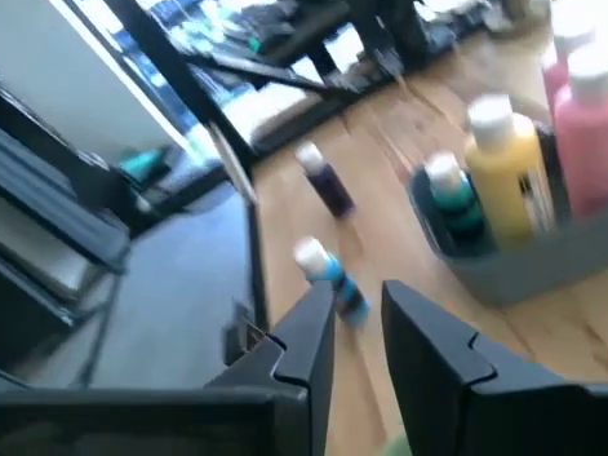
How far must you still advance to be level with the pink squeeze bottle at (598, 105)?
17.5 cm
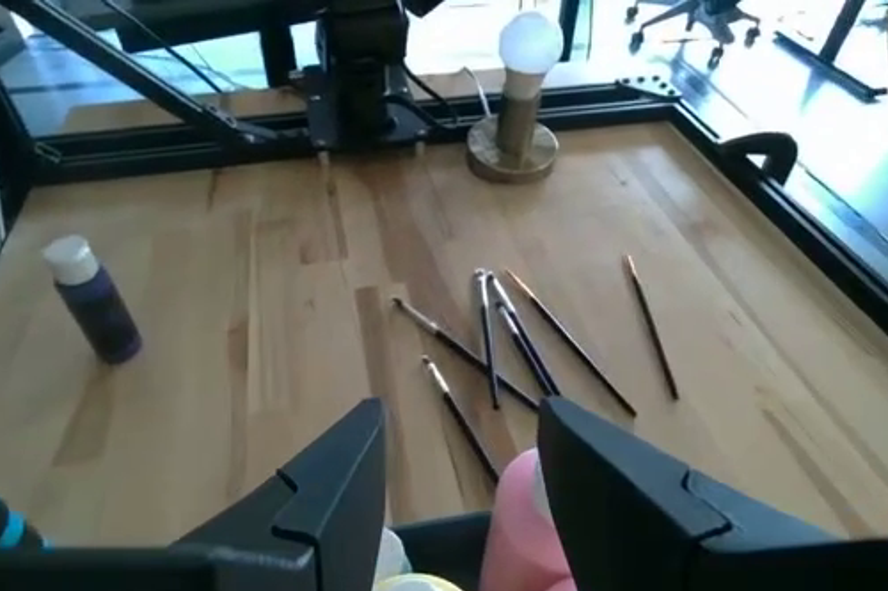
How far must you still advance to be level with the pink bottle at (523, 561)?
6.1 cm
